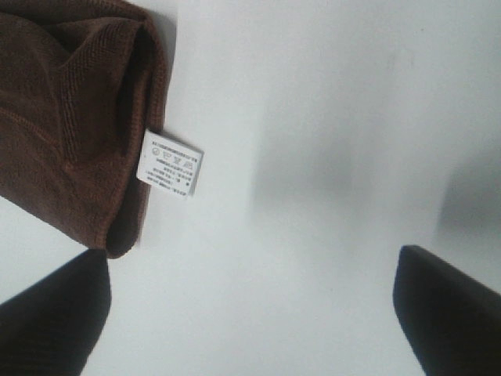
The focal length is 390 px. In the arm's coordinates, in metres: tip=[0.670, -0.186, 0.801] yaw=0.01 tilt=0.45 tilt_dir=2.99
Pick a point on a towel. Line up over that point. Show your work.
Towel: pixel (84, 72)
Going straight down, the gripper lands at: (303, 214)
Gap right in the picture ≈ -0.087 m
Gap up in the picture ≈ 0.057 m
Picture right, in the arm's axes = (cos(yaw), sin(yaw)) = (cos(0.01), sin(0.01)) = (1.000, 0.010)
Picture up, in the arm's axes = (-sin(yaw), cos(yaw)) = (-0.010, 1.000)
Move = gap right × picture right + gap up × picture up = -0.087 × (1.000, 0.010) + 0.057 × (-0.010, 1.000) = (-0.088, 0.056) m
Target = tip + move = (0.670, -0.186) + (-0.088, 0.056) = (0.582, -0.130) m
Length of the move = √((-0.088)² + 0.056²) = 0.104 m
Lined up before the move (within 0.02 m)? 0.104 ≥ 0.02, so no
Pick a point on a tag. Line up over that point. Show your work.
Tag: pixel (169, 164)
Going straight down, the gripper lands at: (303, 214)
Gap right in the picture ≈ -0.066 m
Gap up in the picture ≈ 0.015 m
Picture right, in the arm's axes = (cos(yaw), sin(yaw)) = (cos(0.01), sin(0.01)) = (1.000, 0.010)
Picture up, in the arm's axes = (-sin(yaw), cos(yaw)) = (-0.010, 1.000)
Move = gap right × picture right + gap up × picture up = -0.066 × (1.000, 0.010) + 0.015 × (-0.010, 1.000) = (-0.066, 0.014) m
Target = tip + move = (0.670, -0.186) + (-0.066, 0.014) = (0.604, -0.172) m
Length of the move = √((-0.066)² + 0.014²) = 0.067 m
Lined up before the move (within 0.02 m)? 0.067 ≥ 0.02, so no
